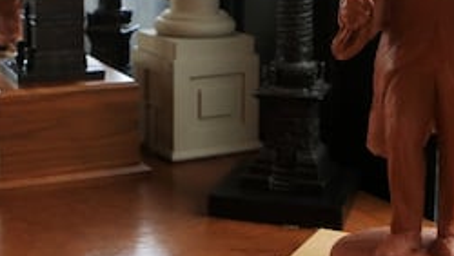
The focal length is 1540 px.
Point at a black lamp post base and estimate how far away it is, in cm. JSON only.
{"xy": [284, 202], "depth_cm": 156.9}
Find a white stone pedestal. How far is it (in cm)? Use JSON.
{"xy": [198, 95], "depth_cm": 185.2}
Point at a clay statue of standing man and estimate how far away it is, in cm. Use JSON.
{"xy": [442, 29], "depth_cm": 124.4}
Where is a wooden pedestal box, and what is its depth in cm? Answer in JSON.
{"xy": [49, 131], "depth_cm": 172.9}
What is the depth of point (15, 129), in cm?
170.8
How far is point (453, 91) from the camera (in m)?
1.248
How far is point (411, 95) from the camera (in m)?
1.264
